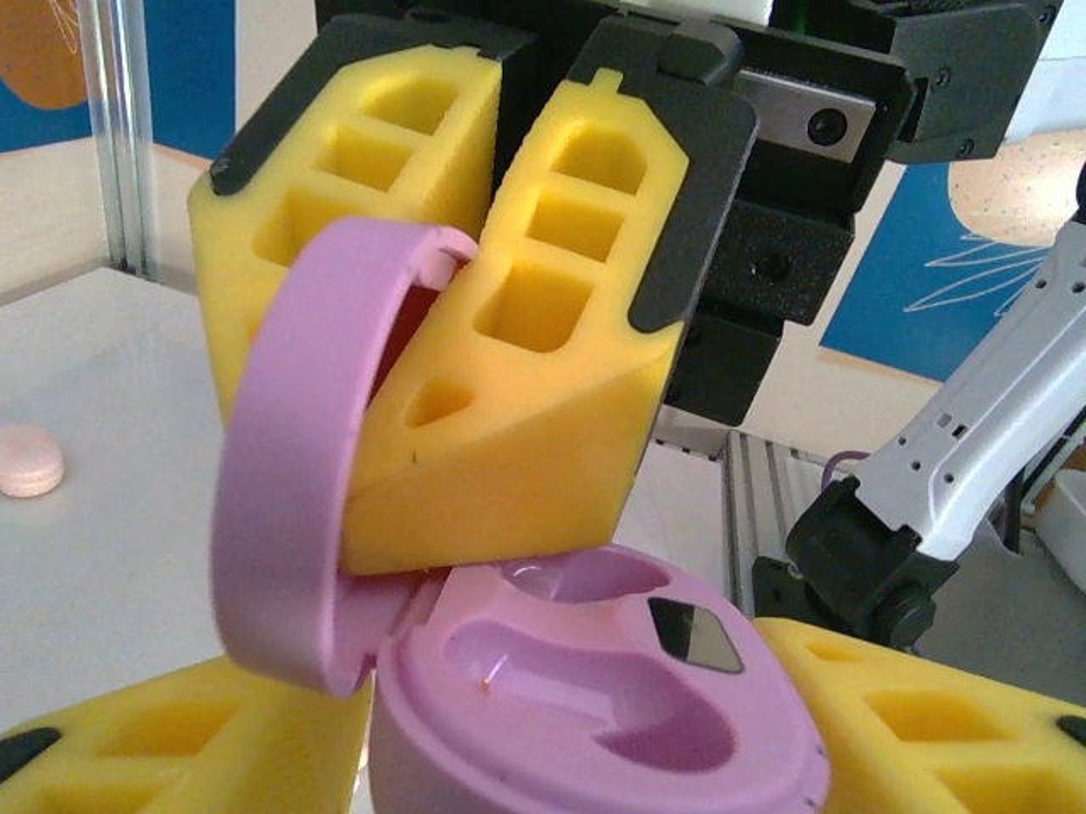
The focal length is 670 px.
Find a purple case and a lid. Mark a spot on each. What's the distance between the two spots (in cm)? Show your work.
Purple case: at (589, 679), depth ≈ 6.3 cm
Lid: at (302, 623), depth ≈ 5.4 cm
Gap across the image ≈ 2.5 cm
Depth gap = 6.3 - 5.4 = 0.9 cm
Total distance = √(gap across the image² + depth gap²) = √(2.5² + 0.9²) = 2.7 cm
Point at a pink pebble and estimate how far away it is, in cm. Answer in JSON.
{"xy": [31, 462], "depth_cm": 44.3}
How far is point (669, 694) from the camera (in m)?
0.060
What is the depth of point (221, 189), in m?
0.074
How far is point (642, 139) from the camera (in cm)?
7.9
